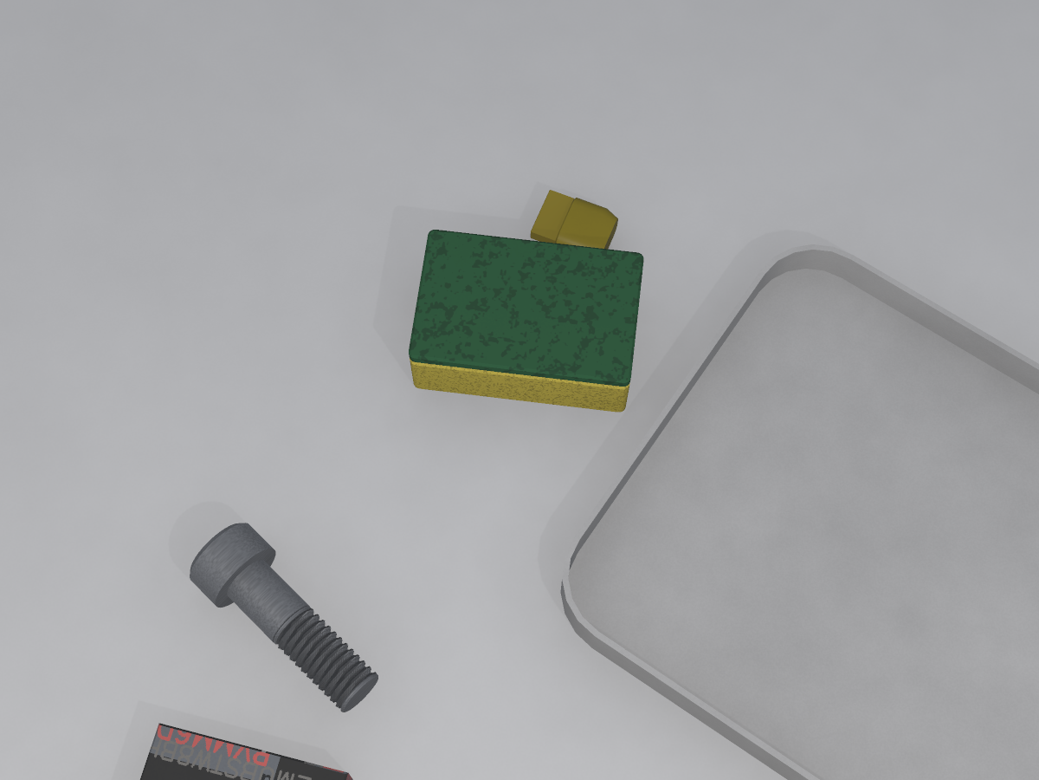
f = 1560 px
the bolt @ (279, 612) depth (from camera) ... 0.593 m
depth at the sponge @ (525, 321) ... 0.627 m
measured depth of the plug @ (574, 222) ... 0.666 m
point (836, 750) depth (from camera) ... 0.596 m
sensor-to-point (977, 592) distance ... 0.619 m
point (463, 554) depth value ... 0.628 m
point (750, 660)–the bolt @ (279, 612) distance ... 0.183 m
